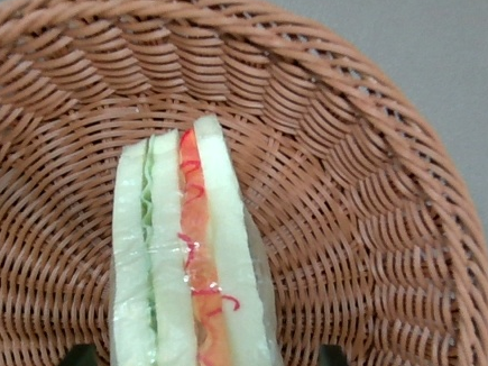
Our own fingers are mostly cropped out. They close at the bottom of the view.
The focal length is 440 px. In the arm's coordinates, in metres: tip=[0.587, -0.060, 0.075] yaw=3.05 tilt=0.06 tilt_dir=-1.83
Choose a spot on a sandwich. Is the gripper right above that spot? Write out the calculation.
Sandwich: at (190, 313)
Spot straight below the gripper: (210, 357)
Error right in the image ~ -0.004 m
Error up in the image ~ 0.025 m
Image right, in the arm's axes = (cos(yaw), sin(yaw)) = (cos(3.05), sin(3.05)) = (-0.996, 0.091)
Image up, in the arm's axes = (-sin(yaw), cos(yaw)) = (-0.091, -0.996)
Move = error right * image right + error up * image up = -0.004 * (-0.996, 0.091) + 0.025 * (-0.091, -0.996) = (0.002, -0.025) m
New position = tip + move = (0.587, -0.060) + (0.002, -0.025) = (0.589, -0.085) m
Distance to move = sqrt(0.002**2 + (-0.025)**2) = 0.025 m
Lined up (within 0.02 m)? 0.025 >= 0.02, so no
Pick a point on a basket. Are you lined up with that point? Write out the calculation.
Basket: at (374, 167)
Spot straight below the gripper: (210, 357)
Error right in the image ~ 0.071 m
Error up in the image ~ 0.070 m
Image right, in the arm's axes = (cos(yaw), sin(yaw)) = (cos(3.05), sin(3.05)) = (-0.996, 0.091)
Image up, in the arm's axes = (-sin(yaw), cos(yaw)) = (-0.091, -0.996)
Move = error right * image right + error up * image up = 0.071 * (-0.996, 0.091) + 0.070 * (-0.091, -0.996) = (-0.077, -0.063) m
New position = tip + move = (0.587, -0.060) + (-0.077, -0.063) = (0.510, -0.123) m
Distance to move = sqrt((-0.077)**2 + (-0.063)**2) = 0.099 m
Lined up (within 0.02 m)? 0.099 >= 0.02, so no
